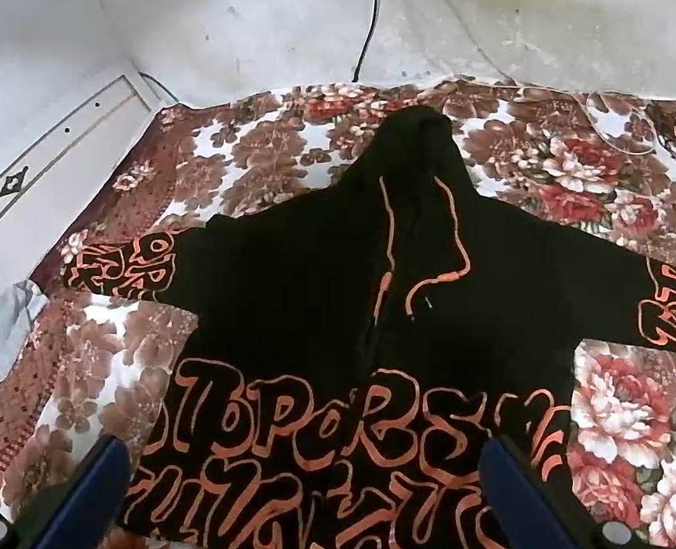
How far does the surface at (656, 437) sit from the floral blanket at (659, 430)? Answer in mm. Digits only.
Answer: 12
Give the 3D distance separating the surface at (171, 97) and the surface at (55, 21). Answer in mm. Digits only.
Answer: 519
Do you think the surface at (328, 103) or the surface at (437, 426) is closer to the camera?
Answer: surface at (437, 426)
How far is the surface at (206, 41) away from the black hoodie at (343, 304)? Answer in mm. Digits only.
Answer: 1006
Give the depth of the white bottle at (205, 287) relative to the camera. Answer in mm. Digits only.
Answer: White bottle not visible
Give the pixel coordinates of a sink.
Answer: Not in this picture
